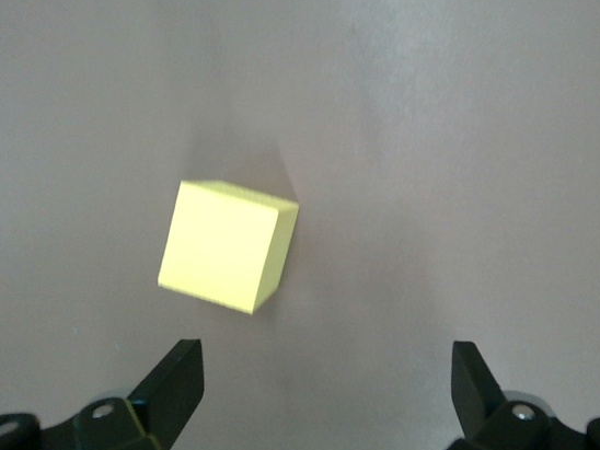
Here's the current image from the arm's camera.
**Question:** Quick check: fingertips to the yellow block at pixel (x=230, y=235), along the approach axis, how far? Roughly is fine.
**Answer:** Around 8 cm forward.

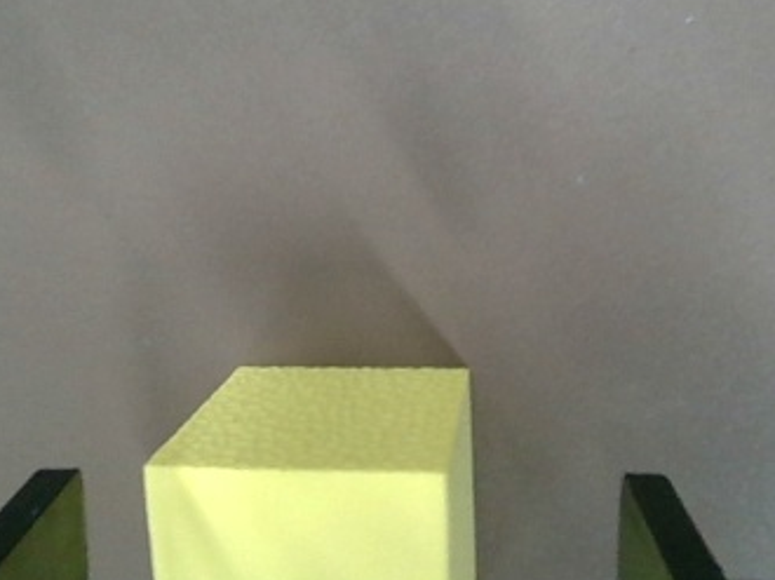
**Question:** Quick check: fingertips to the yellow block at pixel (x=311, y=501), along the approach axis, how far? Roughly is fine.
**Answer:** Around 1 cm forward.

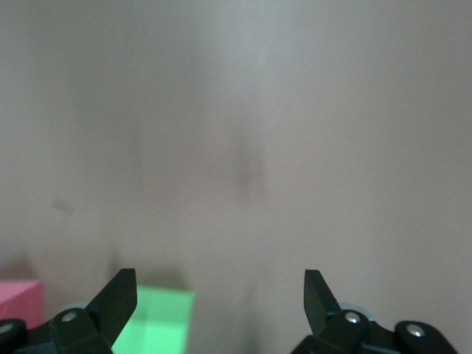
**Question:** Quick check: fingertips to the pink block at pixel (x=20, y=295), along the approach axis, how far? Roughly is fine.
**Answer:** Around 6 cm forward.

